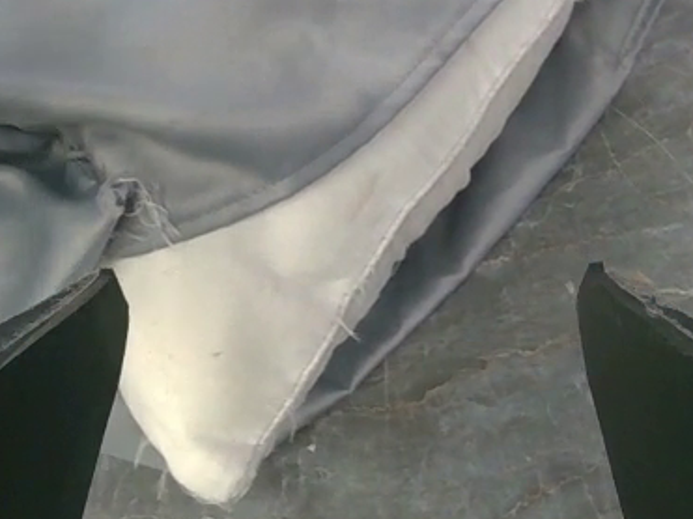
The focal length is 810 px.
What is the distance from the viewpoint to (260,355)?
0.807ft

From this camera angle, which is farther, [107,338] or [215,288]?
[215,288]

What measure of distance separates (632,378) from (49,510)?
0.283 ft

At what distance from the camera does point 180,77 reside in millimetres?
232

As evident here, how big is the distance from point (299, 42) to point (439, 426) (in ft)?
0.600

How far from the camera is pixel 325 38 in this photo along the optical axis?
239 mm

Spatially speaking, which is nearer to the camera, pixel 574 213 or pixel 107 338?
pixel 107 338

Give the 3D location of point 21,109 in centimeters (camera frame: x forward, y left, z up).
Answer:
(22.3, 9.1, 4.2)

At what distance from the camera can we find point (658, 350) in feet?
0.362

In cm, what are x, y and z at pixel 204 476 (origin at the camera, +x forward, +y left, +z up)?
(25.4, 4.4, -6.6)

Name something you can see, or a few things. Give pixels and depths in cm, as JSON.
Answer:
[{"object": "pillow", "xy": [281, 310], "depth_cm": 24.7}]

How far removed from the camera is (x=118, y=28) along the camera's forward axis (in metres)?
0.237

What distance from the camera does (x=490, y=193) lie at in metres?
0.392

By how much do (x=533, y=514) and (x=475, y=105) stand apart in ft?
0.532

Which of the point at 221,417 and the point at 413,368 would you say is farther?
the point at 413,368

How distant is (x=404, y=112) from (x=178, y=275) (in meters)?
0.084

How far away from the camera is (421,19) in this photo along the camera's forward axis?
246 millimetres

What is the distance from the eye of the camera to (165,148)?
0.750 ft
